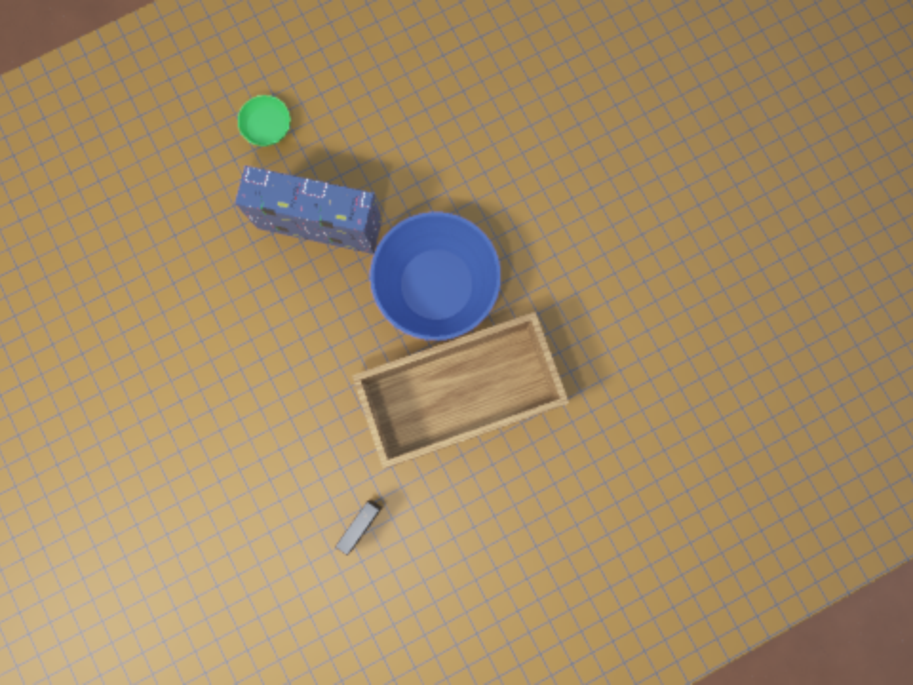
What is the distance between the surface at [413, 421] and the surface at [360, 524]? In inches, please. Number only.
5

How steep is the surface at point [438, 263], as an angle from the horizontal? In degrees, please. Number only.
0

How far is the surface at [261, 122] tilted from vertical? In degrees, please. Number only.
90

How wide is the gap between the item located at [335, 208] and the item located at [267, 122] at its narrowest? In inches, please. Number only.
2

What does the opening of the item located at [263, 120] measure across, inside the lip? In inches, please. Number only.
2

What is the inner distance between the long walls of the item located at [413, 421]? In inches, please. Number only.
4

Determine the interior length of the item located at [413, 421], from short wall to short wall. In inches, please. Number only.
8

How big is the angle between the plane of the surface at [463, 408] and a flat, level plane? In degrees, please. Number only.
0

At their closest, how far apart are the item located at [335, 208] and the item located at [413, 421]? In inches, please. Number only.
5

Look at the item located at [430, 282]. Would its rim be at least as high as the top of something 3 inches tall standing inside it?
Nope

